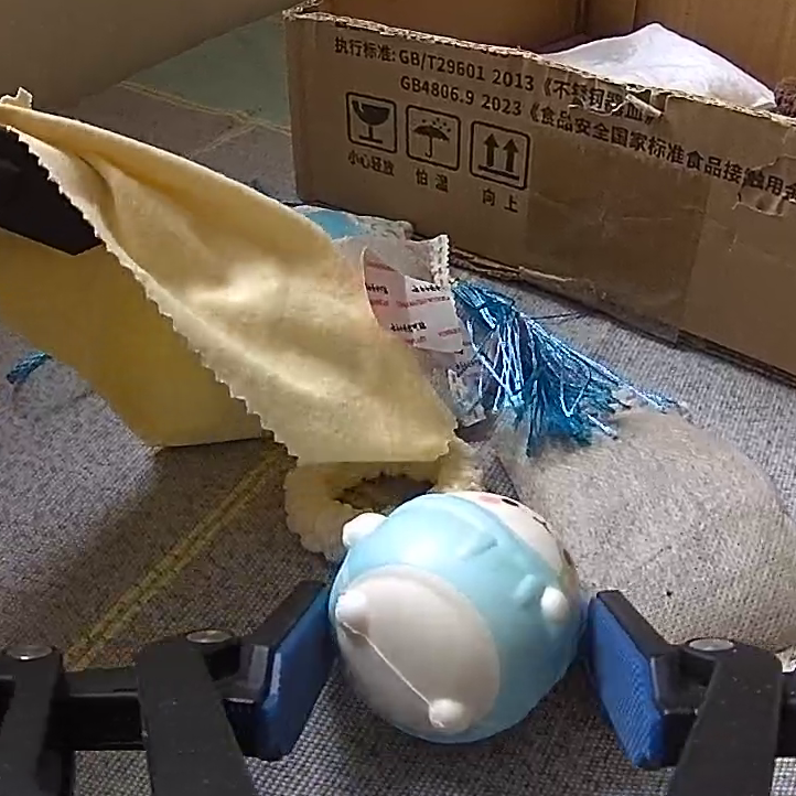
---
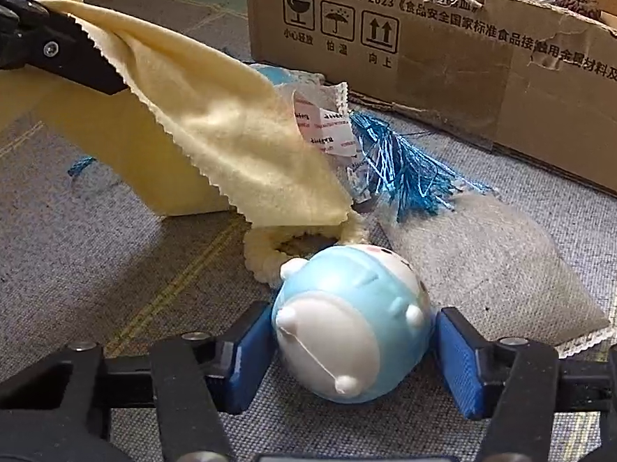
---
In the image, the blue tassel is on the right.
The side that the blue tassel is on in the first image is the right.
